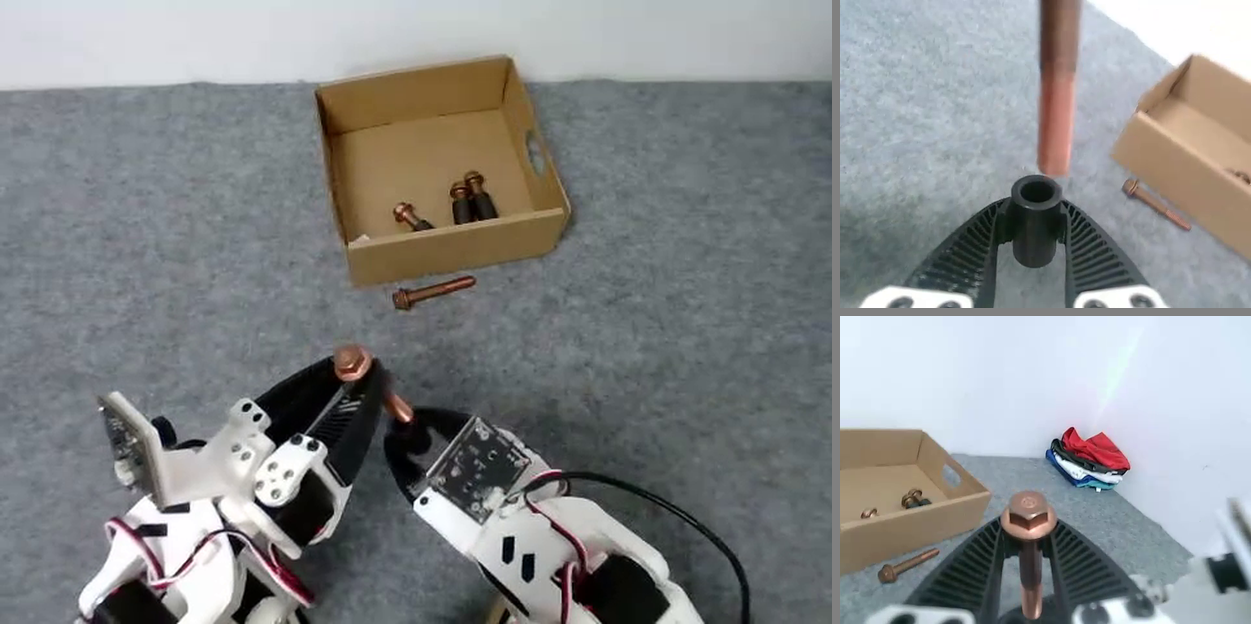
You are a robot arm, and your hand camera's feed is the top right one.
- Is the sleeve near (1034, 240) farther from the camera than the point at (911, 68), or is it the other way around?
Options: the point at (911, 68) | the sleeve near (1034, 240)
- the point at (911, 68)
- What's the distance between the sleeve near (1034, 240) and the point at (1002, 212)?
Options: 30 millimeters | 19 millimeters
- 19 millimeters
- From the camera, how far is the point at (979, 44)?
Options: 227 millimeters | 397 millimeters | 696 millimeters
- 397 millimeters
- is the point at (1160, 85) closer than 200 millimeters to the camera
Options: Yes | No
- No
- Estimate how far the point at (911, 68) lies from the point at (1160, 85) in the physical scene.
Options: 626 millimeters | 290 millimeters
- 290 millimeters
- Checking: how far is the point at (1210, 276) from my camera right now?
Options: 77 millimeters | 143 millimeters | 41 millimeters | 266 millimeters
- 266 millimeters
